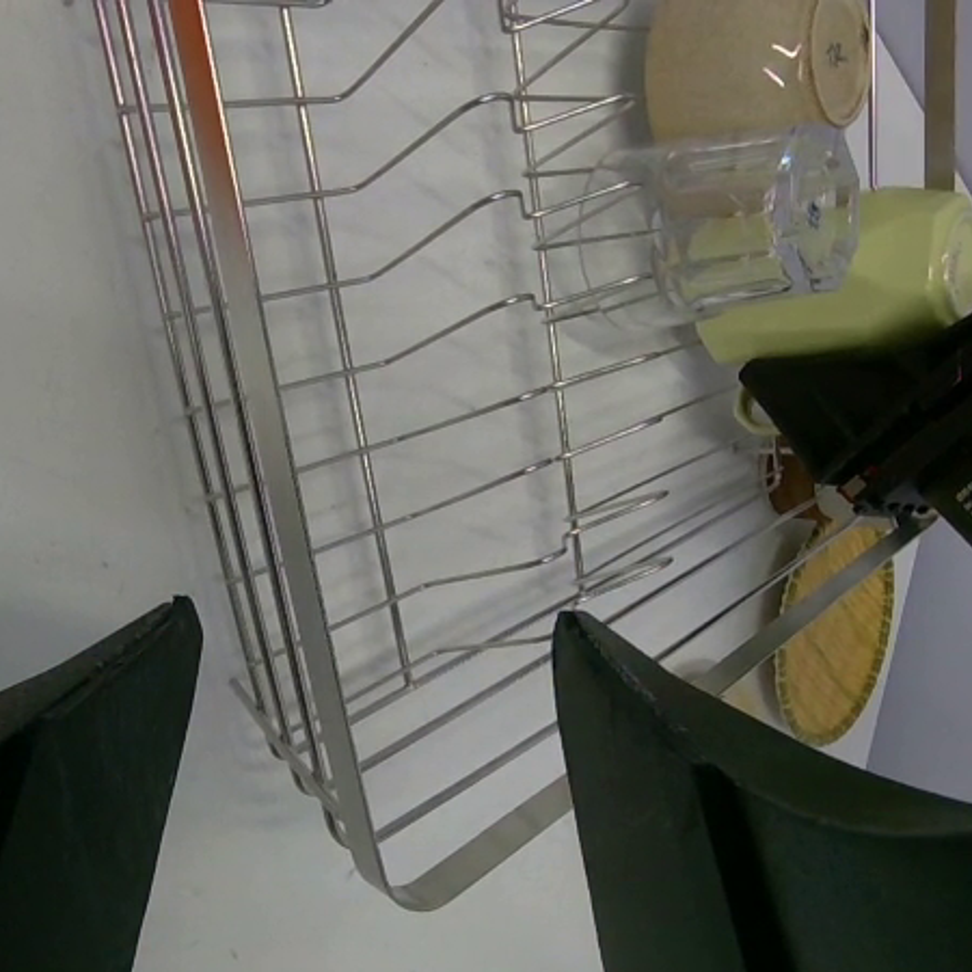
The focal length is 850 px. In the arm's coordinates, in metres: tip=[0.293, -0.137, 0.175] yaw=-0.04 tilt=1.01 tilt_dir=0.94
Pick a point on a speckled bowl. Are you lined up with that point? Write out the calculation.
Speckled bowl: at (735, 65)
Where the gripper would land if it went straight down: (58, 536)
Offset right in the picture ≈ 0.263 m
Offset up in the picture ≈ 0.195 m
Picture right, in the arm's axes = (cos(yaw), sin(yaw)) = (cos(-0.04), sin(-0.04)) = (0.999, -0.040)
Picture up, in the arm's axes = (-sin(yaw), cos(yaw)) = (0.040, 0.999)
Move = offset right × picture right + offset up × picture up = 0.263 × (0.999, -0.040) + 0.195 × (0.040, 0.999) = (0.271, 0.184) m
Target = tip + move = (0.293, -0.137) + (0.271, 0.184) = (0.564, 0.047) m
Length of the move = √(0.271² + 0.184²) = 0.328 m
Lined up (within 0.02 m)? 0.328 ≥ 0.02, so no
